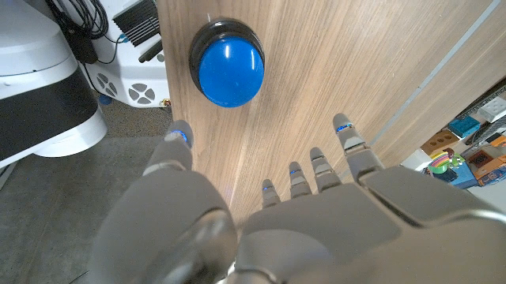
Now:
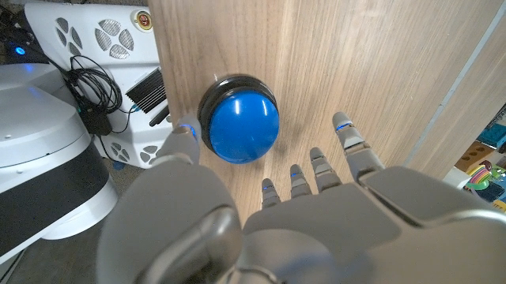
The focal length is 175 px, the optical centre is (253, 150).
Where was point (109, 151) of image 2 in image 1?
[95, 82]
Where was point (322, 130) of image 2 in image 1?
[305, 91]
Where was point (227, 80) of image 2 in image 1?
[220, 23]
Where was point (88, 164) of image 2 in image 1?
[76, 89]
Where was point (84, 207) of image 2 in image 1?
[74, 131]
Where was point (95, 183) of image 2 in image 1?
[84, 110]
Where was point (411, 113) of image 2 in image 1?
[390, 90]
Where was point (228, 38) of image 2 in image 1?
out of view
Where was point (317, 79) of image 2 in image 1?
[306, 38]
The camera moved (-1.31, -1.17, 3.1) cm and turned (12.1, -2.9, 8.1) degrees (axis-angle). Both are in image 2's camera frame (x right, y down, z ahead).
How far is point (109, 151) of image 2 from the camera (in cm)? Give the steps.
Match in image 1: (95, 82)
Lens distortion: small, but non-square pixels can throw off triangulation
Depth by eye ≈ 73.8 cm
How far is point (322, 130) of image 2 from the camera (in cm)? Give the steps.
Match in image 1: (305, 91)
Lens distortion: small
With the camera's turn undone = (305, 91) rotated by (-12.1, 2.9, -8.1) degrees = (306, 122)
Parallax in x = 306 - 322 = -16 px
Pixels from centre = 306 - 253 = 53 px
Depth = (focal length · move right - pixels from centre · move ahead) / parallax = (175 · (-1.31) - 53 · 3.1) / (-16) = (-229.25 - 164.3) / (-16) = -393.55 / (-16) = 24.6 cm
